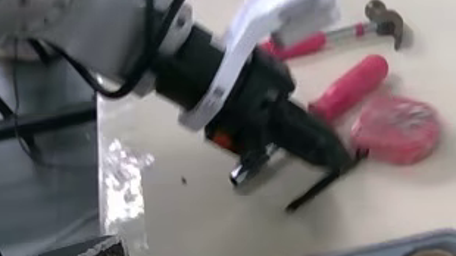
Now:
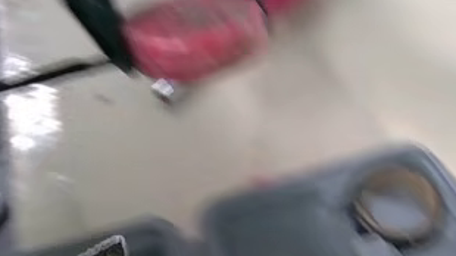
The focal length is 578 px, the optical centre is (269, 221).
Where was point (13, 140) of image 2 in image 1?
[103, 211]
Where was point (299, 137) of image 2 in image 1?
[352, 221]
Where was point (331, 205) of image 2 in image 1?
out of view
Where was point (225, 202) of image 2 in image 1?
out of view
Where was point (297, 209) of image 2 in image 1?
out of view
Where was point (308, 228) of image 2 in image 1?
out of view
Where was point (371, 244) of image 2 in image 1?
out of view
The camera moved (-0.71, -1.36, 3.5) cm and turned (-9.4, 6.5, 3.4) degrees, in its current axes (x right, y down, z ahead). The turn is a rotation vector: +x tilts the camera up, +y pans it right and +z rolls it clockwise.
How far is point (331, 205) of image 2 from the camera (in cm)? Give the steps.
In image 1: out of view, so can't triangulate
Depth by eye ≈ 27.5 cm
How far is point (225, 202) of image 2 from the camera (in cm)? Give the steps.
In image 1: out of view, so can't triangulate
Depth by eye ≈ 27.2 cm
